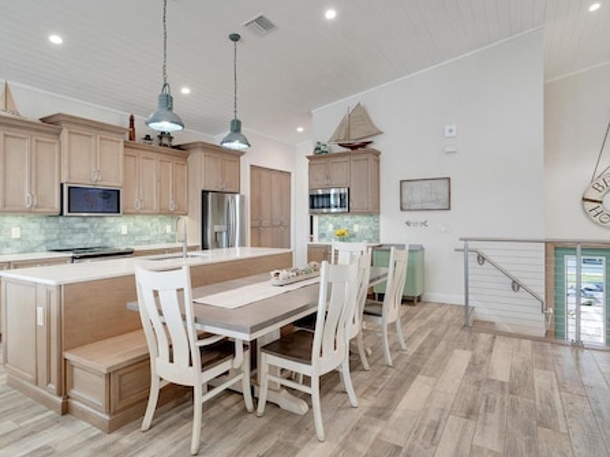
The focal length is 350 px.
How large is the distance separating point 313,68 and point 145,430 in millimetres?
4388

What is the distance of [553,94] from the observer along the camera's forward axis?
5976 mm

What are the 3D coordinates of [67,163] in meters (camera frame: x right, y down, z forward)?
(-2.80, -0.78, 4.24)

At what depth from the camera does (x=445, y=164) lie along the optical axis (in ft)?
16.5

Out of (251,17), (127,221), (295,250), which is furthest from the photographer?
(295,250)

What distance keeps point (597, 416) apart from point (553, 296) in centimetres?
353

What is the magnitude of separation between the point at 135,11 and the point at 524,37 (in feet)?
15.2

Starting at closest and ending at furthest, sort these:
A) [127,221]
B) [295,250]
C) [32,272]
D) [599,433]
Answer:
[599,433] → [32,272] → [127,221] → [295,250]

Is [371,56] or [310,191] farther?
[310,191]

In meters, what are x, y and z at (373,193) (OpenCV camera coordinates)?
(1.11, -0.57, 5.50)

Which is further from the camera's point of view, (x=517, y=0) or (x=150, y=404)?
(x=517, y=0)

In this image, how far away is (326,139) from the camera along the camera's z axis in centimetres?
612

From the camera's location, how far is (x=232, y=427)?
6.82 ft

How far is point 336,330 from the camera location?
2.20 m

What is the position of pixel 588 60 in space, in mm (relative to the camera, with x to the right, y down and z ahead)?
(4620, -2727, 5401)

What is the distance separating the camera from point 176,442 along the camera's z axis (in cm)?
195

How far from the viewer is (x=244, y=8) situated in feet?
11.0

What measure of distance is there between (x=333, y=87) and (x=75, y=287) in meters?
4.46

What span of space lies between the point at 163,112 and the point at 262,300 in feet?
5.72

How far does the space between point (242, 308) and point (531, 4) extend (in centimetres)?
462

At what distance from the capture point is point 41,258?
381 centimetres

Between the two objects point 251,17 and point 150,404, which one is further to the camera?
point 251,17

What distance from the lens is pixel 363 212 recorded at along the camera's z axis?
217 inches
